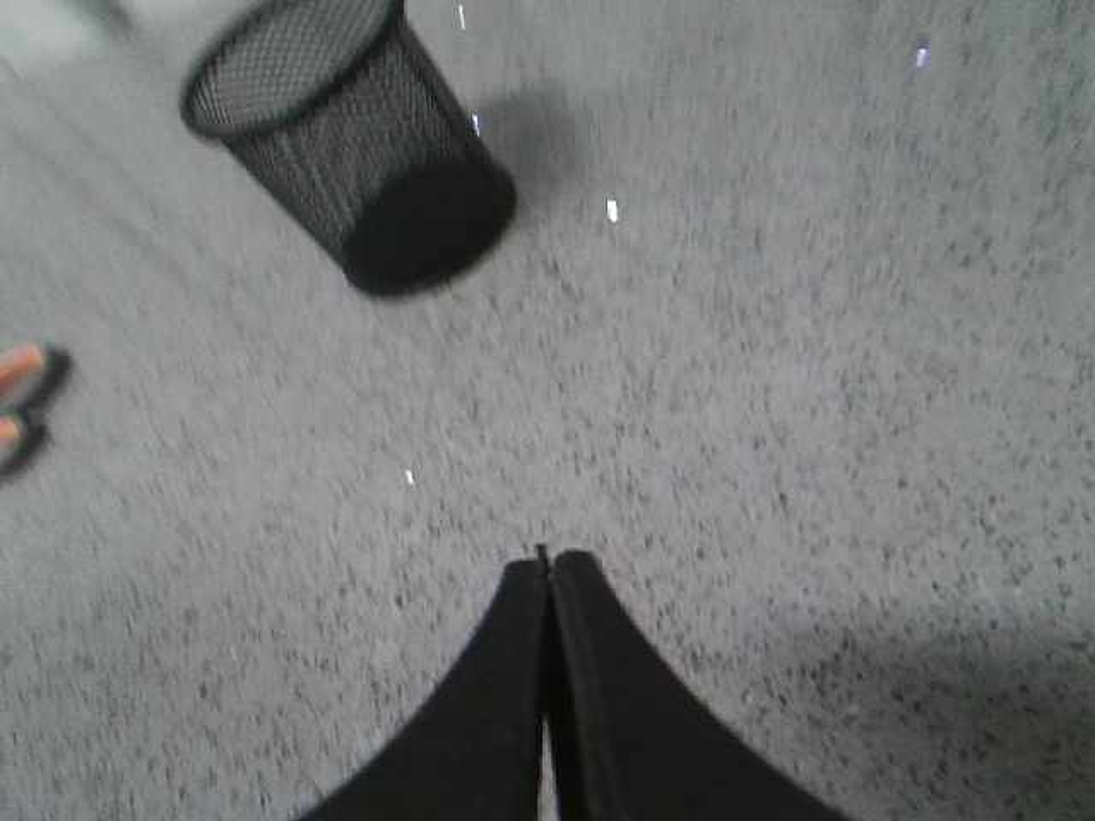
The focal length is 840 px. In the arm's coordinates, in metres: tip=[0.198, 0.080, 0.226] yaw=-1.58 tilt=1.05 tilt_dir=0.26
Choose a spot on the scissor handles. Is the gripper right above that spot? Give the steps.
Scissor handles: pixel (19, 365)
Spot straight below the gripper: (760, 773)
Offset right in the picture ≈ -0.323 m
Offset up in the picture ≈ 0.221 m
Picture right, in the arm's axes = (cos(yaw), sin(yaw)) = (cos(-1.58), sin(-1.58)) = (-0.009, -1.000)
Picture up, in the arm's axes = (-sin(yaw), cos(yaw)) = (1.000, -0.009)
Move = offset right * picture right + offset up * picture up = -0.323 * (-0.009, -1.000) + 0.221 * (1.000, -0.009) = (0.224, 0.321) m
Goal = tip + move = (0.198, 0.080) + (0.224, 0.321) = (0.422, 0.401) m
Distance to move = sqrt(0.224^2 + 0.321^2) = 0.391 m
Lined up (within 0.02 m)? 0.391 >= 0.02, so no
